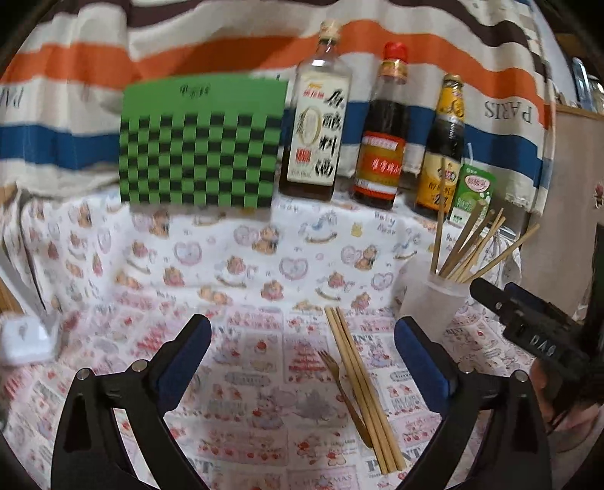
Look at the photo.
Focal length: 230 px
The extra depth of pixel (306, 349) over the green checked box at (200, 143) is 2.5in.
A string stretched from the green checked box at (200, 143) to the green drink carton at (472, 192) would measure 15.9in.
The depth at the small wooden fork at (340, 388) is 8.0in.
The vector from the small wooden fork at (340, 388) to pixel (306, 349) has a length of 2.5in.
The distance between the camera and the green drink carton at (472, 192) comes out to 12.0in.
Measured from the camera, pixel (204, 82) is 6.3in away.
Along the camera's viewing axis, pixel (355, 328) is 11.6in out.
